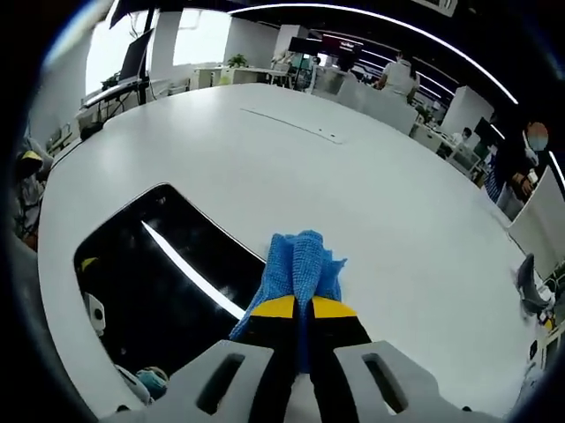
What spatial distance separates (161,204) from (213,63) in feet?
17.166

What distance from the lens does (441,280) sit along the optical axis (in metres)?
0.170

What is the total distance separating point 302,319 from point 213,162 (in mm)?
229

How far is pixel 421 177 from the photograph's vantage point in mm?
388

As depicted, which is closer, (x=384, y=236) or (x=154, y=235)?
(x=154, y=235)

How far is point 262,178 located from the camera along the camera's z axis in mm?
232

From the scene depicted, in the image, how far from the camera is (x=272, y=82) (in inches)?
132.82

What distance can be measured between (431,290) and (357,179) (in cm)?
20.1

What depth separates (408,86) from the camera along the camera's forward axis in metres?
1.324

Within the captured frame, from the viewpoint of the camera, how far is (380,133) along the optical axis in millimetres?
580

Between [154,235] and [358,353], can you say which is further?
[154,235]

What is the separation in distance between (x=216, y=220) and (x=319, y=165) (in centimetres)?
18.7

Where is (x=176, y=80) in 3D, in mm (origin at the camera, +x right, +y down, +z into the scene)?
(-2834, -3241, 2922)

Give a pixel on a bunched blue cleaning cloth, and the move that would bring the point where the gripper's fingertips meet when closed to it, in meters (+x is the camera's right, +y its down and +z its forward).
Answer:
[301, 263], offset (-0.006, -0.024, -0.012)

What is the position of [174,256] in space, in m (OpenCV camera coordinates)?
(-0.099, 0.034, 0.130)

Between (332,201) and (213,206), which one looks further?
(332,201)

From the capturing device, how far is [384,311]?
135 mm

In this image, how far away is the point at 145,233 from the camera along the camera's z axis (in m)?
0.135
